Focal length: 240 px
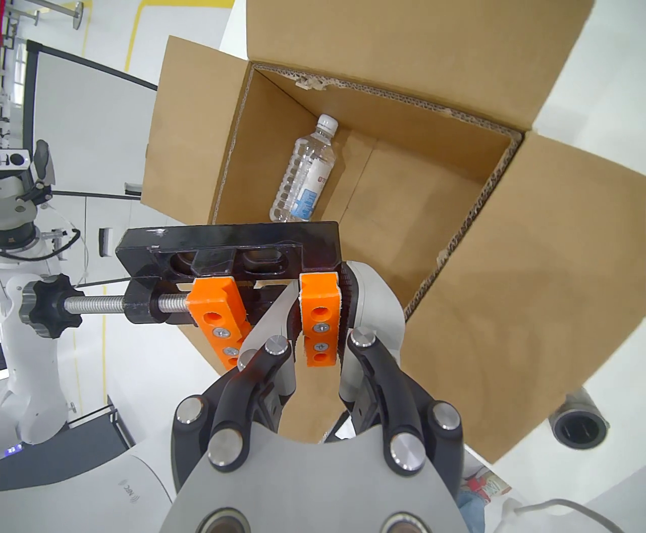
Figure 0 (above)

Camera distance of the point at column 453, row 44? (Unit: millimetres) Roughly 159 millimetres from the viewpoint.
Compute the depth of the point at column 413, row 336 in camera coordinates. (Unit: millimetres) Somewhere near 219 millimetres.
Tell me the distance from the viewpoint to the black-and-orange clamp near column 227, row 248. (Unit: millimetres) 110 millimetres or so.
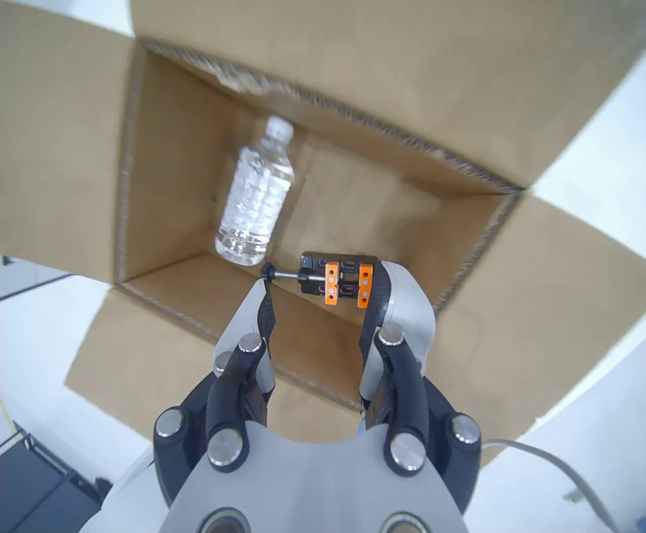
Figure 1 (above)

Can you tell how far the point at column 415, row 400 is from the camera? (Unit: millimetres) Looks like 70 millimetres.
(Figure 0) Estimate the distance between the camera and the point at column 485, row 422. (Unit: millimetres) Close to 189 millimetres.
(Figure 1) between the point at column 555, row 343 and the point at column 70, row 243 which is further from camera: The more distant is the point at column 70, row 243.
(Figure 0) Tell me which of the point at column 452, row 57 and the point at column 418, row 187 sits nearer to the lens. The point at column 452, row 57.
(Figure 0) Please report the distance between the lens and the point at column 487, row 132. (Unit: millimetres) It's roughly 183 millimetres from the lens.
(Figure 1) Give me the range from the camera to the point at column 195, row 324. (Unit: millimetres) Roughly 249 millimetres from the viewpoint.
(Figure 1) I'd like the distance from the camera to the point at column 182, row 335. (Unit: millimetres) Somewhere near 233 millimetres.
